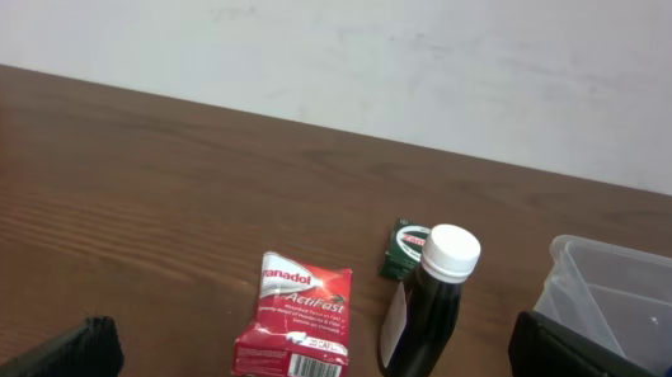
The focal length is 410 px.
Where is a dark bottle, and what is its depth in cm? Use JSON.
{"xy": [424, 306], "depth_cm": 23.8}
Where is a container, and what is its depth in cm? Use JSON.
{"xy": [625, 295], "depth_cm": 28.6}
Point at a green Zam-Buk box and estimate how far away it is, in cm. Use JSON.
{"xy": [408, 236], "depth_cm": 37.3}
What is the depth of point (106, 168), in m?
0.442
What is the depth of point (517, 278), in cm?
39.1
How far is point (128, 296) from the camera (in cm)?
30.3
